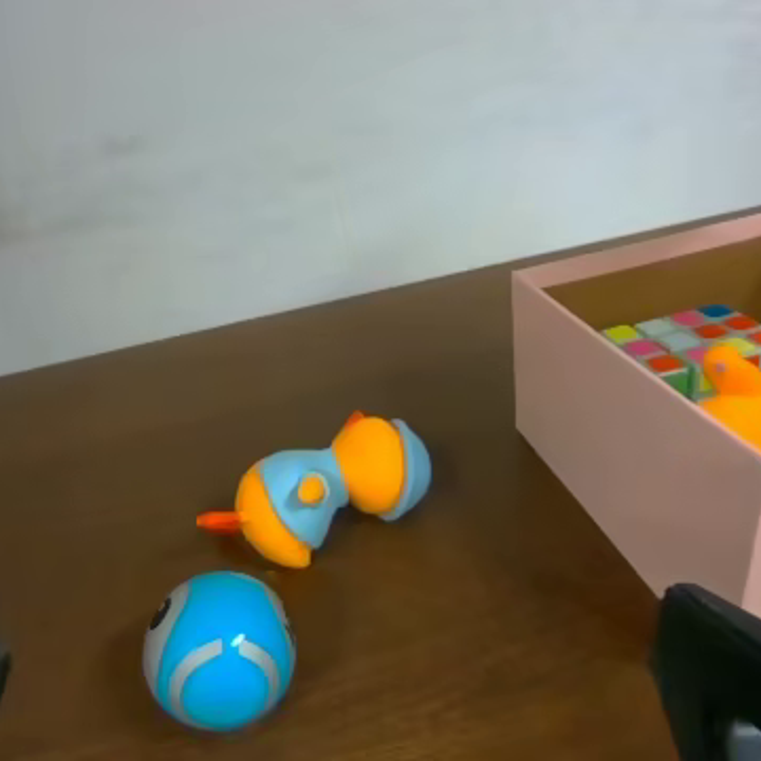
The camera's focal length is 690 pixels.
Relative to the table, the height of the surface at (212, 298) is 2.7 cm.
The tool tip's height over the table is 17.5 cm.
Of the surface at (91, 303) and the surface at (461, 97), the surface at (91, 303) is lower.
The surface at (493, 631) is 0.0 cm above the table.
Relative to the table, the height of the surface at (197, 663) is 5.0 cm.
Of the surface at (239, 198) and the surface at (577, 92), the surface at (239, 198) is lower.
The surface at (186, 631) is 5.5 cm above the table.
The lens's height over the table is 25.1 cm.
